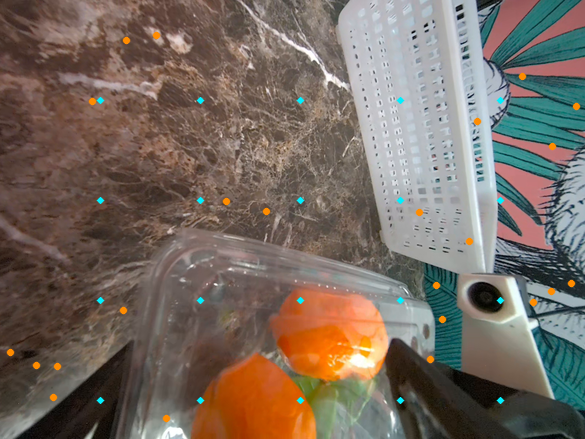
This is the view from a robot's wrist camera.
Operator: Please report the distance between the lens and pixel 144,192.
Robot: ~11.9 cm
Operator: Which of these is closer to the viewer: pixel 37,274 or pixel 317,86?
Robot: Pixel 37,274
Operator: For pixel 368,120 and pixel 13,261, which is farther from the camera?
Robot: Pixel 368,120
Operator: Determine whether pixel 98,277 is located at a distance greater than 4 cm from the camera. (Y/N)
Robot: Y
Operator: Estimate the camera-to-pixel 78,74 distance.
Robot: ~9.9 cm
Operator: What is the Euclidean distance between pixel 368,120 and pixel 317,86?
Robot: ~8.3 cm
